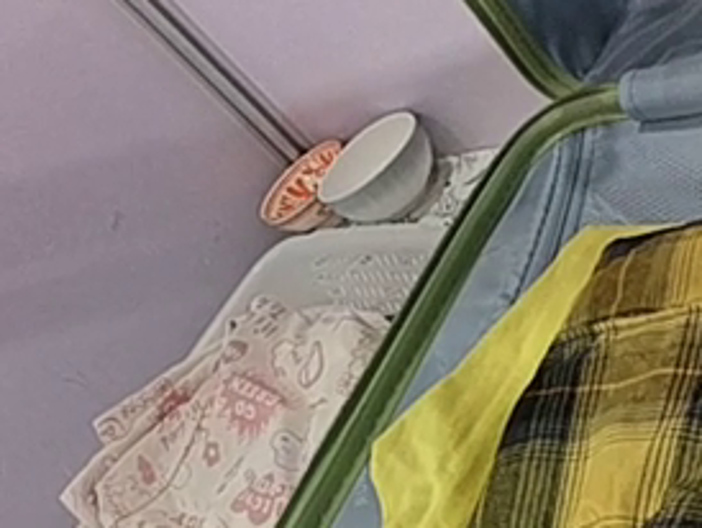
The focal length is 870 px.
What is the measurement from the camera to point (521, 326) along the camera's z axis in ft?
1.432

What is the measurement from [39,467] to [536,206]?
58.8 centimetres

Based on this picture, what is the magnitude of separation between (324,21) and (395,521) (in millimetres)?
549

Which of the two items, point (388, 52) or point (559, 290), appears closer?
point (559, 290)

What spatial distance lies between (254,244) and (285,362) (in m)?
0.406

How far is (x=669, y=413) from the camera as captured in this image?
309 millimetres

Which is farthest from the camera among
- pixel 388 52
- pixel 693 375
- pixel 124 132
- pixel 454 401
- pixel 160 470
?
pixel 124 132

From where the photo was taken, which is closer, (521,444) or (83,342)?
(521,444)

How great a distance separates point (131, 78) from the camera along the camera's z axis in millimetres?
904

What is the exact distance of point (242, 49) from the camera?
917 mm

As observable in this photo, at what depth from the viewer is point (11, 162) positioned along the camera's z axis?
0.831 m

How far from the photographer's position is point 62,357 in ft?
2.800

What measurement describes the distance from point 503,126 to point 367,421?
42.5 centimetres

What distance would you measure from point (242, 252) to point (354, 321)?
0.462 meters

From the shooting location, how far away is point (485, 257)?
48.8cm

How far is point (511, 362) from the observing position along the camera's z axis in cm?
42.7

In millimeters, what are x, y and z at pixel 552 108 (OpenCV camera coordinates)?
(119, -95, 513)

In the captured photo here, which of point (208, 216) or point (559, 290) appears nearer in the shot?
point (559, 290)

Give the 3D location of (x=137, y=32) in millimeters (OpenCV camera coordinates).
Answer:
(-231, -252, 907)

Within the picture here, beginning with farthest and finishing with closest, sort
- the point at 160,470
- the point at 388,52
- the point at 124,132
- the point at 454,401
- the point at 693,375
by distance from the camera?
the point at 124,132
the point at 388,52
the point at 160,470
the point at 454,401
the point at 693,375

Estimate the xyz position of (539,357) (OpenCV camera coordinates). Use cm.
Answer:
(9.2, 4.5, 41.8)

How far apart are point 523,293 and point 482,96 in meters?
0.354

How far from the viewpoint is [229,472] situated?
552 mm
